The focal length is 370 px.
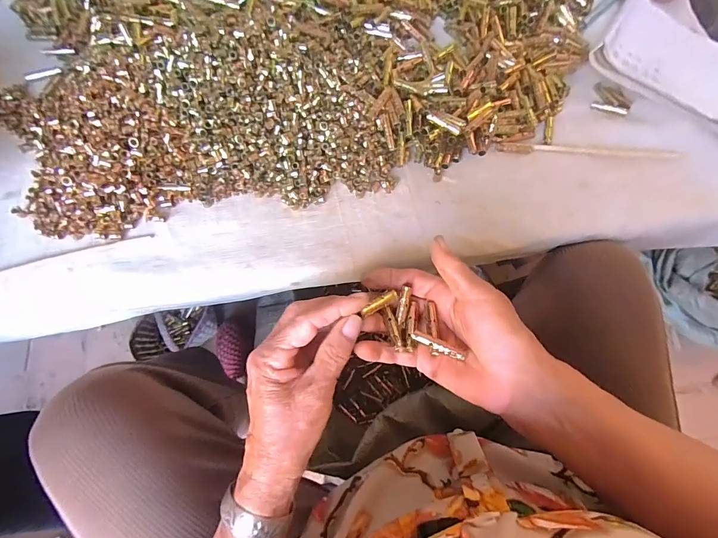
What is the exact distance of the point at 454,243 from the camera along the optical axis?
37.7cm

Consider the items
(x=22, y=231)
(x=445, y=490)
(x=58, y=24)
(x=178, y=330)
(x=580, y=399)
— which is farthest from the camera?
(x=178, y=330)

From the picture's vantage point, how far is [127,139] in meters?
0.38

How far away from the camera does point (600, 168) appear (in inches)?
15.98

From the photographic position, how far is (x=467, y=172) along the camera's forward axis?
1.341 feet

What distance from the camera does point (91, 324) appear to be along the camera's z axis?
38.4 centimetres

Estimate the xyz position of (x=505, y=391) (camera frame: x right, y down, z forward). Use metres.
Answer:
(0.102, 0.085, 0.254)

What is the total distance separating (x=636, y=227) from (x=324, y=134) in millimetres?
341

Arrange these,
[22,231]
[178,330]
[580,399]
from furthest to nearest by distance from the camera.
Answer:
[178,330], [22,231], [580,399]

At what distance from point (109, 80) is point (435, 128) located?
0.35 meters

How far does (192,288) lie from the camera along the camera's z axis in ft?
1.21

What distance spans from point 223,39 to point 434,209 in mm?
281

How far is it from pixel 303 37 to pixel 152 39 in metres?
0.17

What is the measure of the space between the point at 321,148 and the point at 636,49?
1.323ft

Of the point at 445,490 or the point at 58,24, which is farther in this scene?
the point at 58,24

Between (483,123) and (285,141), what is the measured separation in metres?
0.22

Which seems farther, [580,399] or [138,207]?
[138,207]

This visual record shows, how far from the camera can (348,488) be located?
34.1 cm

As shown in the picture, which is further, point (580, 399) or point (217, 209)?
point (217, 209)

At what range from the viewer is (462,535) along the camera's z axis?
191mm

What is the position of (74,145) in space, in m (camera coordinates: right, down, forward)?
(-0.298, -0.130, 0.384)

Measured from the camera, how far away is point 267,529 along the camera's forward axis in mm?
246

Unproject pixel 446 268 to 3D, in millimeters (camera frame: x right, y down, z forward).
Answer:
(67, 0, 281)
